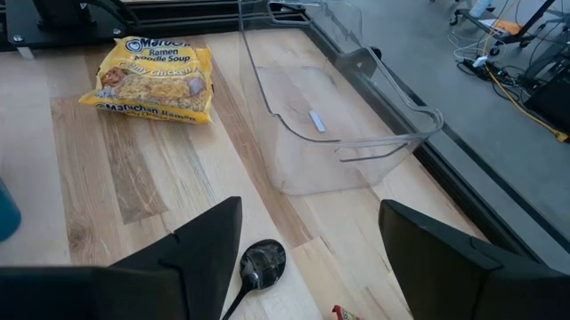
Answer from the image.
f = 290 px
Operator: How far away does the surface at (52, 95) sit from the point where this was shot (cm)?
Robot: 33.9cm.
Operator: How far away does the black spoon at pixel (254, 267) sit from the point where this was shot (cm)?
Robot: 25.6cm.
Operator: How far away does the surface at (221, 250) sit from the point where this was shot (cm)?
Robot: 8.2cm.
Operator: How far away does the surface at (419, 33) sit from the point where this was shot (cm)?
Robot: 285.1cm.
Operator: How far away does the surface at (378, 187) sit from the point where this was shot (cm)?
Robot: 35.5cm.
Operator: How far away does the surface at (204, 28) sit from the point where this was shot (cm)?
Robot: 47.1cm.
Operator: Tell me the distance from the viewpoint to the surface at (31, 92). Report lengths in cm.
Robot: 33.5cm.
